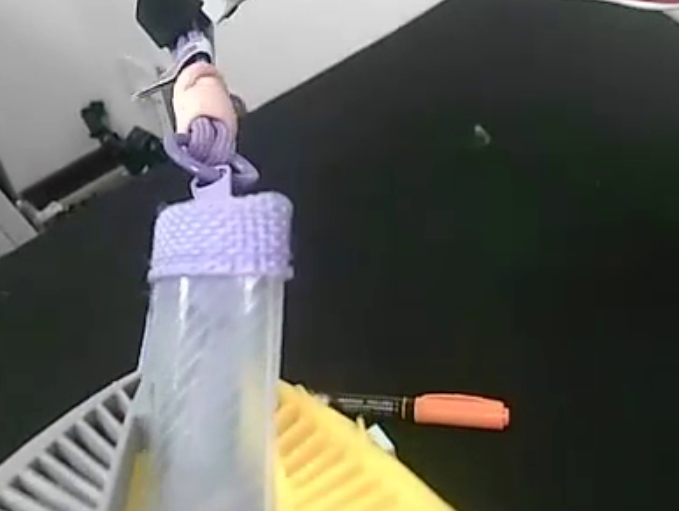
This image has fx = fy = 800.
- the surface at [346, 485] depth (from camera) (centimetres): 10.5
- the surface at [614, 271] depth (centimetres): 55.0
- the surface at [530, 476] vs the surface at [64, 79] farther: surface at [64, 79]
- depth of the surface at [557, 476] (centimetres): 40.8
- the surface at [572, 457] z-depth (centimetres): 41.7
